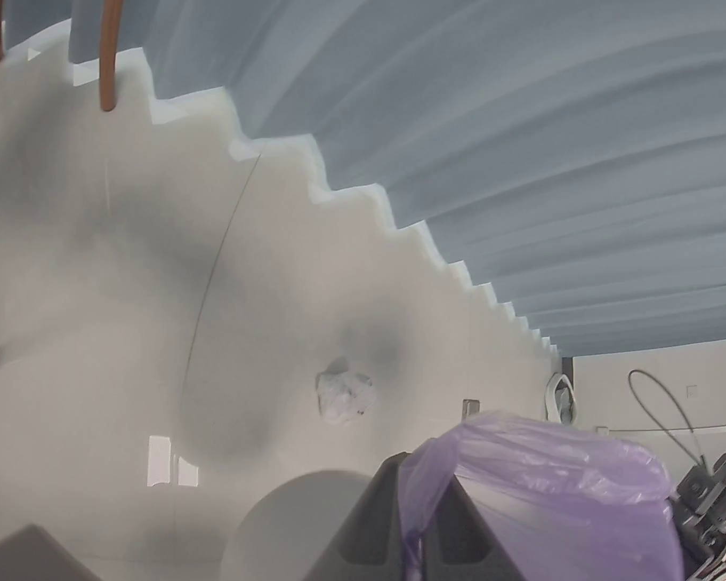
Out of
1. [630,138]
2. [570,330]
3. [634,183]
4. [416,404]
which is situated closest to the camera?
[630,138]

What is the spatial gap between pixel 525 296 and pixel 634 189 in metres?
0.638

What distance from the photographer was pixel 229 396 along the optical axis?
40.4cm

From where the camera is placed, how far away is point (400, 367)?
0.648m

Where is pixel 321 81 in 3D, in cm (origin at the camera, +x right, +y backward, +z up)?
(-7.5, -37.8, 32.6)

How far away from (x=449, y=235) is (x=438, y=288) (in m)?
0.166

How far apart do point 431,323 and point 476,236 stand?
27.2cm

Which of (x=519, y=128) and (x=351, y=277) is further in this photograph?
(x=351, y=277)

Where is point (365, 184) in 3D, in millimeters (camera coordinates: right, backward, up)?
(3, -640, 252)

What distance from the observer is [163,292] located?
1.234 ft

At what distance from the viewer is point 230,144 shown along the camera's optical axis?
1.572 ft

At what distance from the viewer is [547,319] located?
111.4 centimetres

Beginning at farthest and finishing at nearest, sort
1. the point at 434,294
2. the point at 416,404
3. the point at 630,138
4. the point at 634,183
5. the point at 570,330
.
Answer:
1. the point at 570,330
2. the point at 434,294
3. the point at 416,404
4. the point at 634,183
5. the point at 630,138

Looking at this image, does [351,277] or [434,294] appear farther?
[434,294]

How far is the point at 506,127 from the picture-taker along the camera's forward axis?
16.64 inches

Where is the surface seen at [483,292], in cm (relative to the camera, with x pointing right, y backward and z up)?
(46.2, -99.7, -0.4)

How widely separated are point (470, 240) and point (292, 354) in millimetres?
534

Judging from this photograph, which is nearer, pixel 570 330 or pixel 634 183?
pixel 634 183

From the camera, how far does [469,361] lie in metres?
0.854

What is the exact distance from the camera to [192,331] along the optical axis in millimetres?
393

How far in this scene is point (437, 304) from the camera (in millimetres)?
794

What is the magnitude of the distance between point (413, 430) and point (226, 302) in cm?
52.1

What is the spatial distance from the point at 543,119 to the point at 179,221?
63.4 centimetres
